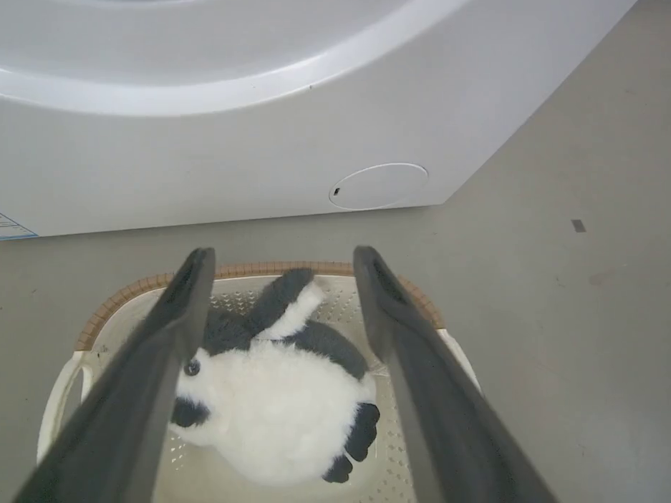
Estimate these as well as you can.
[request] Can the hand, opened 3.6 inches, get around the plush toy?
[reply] no
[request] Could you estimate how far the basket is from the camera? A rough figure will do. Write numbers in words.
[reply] fourteen inches
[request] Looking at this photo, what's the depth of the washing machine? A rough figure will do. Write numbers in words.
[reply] ten inches
